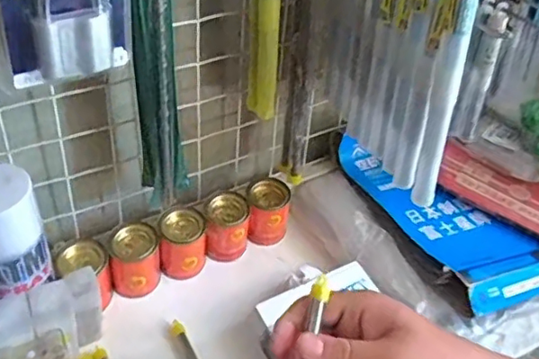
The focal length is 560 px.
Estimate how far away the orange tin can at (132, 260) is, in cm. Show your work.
Opposite edges: (134, 223), (134, 298)
Actual size ≈ 8.4 cm
Apparent size = 298 − 223 = 75 px
Distance from the camera = focal length × actual size ÷ apparent size = 560 × 8.4 ÷ 75 = 62.7 cm
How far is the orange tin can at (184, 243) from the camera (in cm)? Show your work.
Opposite edges: (180, 207), (183, 280)
Actual size ≈ 8.4 cm
Apparent size = √((183 − 180)² + (280 − 207)²) = 73 px
Distance from the camera = focal length × actual size ÷ apparent size = 560 × 8.4 ÷ 73 = 64.4 cm
